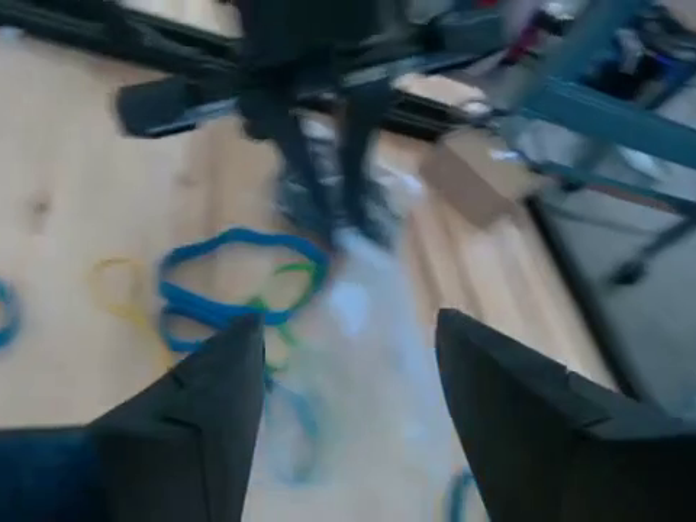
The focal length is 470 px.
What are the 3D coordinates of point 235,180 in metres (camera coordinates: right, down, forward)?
(-0.106, -0.076, 0.436)

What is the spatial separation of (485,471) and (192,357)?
0.184 feet

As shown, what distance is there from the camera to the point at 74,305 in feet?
0.990

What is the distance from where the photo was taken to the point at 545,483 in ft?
0.229

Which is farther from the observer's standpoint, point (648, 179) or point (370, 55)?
point (648, 179)

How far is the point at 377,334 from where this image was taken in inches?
16.00

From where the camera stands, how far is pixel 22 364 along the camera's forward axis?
26.7cm

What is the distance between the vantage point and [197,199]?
1.319 ft

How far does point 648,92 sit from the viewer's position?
2.484 m

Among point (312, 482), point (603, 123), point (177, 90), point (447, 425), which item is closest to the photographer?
point (177, 90)

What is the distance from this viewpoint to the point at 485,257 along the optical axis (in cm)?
54.0

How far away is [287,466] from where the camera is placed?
1.005 ft

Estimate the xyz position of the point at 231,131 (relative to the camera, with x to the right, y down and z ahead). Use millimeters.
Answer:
(-120, -133, 473)

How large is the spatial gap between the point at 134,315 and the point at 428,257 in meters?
0.296

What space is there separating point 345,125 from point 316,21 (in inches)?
1.90

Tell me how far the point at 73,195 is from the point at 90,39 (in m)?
0.198

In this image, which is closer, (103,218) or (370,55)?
(370,55)

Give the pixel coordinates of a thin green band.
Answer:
(290, 296)
